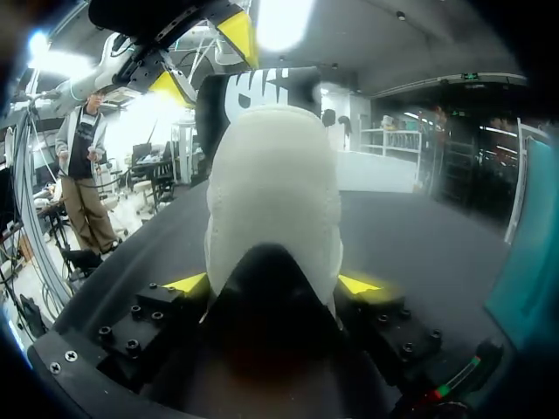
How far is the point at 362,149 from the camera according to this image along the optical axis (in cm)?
466.6

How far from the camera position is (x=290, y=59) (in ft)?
11.11

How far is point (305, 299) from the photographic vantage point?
7.2 cm

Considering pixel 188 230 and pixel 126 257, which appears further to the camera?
pixel 188 230

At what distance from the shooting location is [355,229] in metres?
0.24

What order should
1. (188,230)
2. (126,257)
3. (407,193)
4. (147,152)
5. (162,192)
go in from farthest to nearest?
1. (147,152)
2. (162,192)
3. (407,193)
4. (188,230)
5. (126,257)

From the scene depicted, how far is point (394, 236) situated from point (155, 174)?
2326mm

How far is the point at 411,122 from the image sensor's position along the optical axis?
8.150ft

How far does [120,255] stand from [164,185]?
2.27 m

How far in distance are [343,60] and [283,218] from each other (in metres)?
4.88

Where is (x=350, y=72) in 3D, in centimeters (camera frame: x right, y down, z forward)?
(200.5, -364.0, 346.3)

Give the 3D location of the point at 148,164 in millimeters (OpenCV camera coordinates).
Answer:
(-1405, -531, 1686)

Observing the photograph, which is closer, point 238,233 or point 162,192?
point 238,233

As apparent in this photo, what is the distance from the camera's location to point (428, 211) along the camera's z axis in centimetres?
30.1

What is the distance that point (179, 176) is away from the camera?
2.03 m

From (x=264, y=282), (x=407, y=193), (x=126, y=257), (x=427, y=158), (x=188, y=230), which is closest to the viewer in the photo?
(x=264, y=282)

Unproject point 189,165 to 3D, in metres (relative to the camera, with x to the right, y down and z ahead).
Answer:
(-1.028, -0.563, 2.029)

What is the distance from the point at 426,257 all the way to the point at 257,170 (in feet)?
0.71

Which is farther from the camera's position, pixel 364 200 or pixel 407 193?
pixel 407 193

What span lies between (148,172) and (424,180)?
4.36 m

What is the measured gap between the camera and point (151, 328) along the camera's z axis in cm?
4.9

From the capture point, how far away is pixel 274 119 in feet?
0.26

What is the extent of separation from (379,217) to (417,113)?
5154mm
